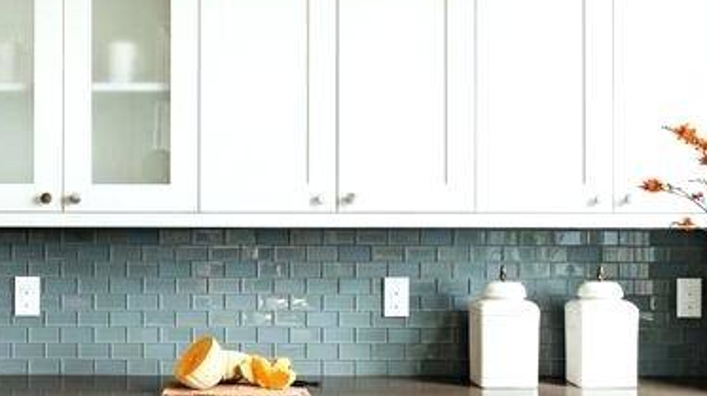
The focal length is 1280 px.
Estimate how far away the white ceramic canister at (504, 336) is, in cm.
335.7
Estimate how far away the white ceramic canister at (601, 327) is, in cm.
338.1
